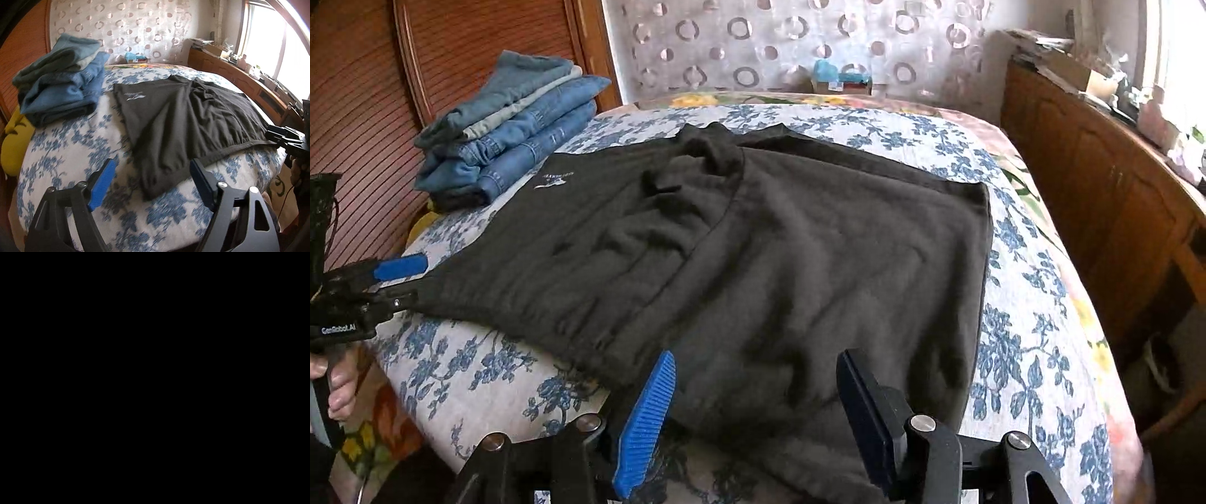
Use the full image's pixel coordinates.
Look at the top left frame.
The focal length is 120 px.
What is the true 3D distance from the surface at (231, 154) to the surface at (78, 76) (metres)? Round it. Between the surface at (231, 154) and the surface at (78, 76), the distance is 0.26 metres.
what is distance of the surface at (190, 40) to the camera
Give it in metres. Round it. The surface at (190, 40) lies at roughly 1.53 metres from the camera.
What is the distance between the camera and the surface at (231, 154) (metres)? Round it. Measured from the camera, the surface at (231, 154) is 0.15 metres away.
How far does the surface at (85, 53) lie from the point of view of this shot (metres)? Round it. The z-distance from the camera to the surface at (85, 53) is 0.14 metres.
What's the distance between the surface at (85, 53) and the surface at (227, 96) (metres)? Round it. Between the surface at (85, 53) and the surface at (227, 96), the distance is 0.34 metres.
